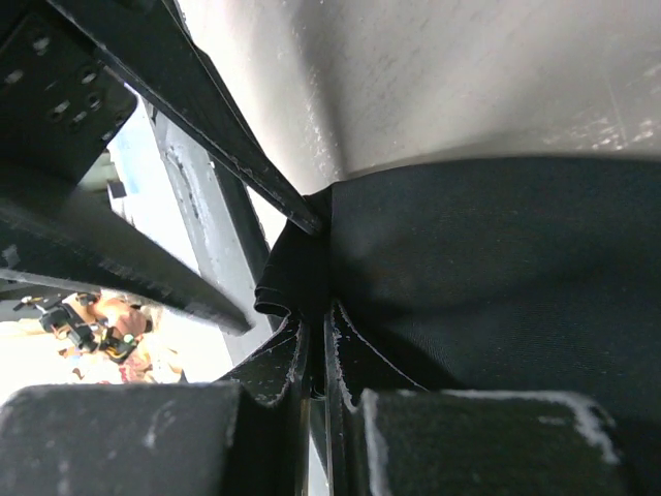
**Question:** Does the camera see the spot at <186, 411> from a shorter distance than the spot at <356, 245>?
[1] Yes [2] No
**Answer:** 1

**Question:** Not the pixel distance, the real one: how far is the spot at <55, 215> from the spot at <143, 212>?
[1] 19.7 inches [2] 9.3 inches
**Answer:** 1

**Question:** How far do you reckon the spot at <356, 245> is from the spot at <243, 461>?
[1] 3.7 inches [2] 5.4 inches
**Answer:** 1

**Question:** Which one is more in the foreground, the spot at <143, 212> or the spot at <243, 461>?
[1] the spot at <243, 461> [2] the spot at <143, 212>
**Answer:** 1

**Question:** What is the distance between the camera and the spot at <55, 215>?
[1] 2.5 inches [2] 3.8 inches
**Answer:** 2

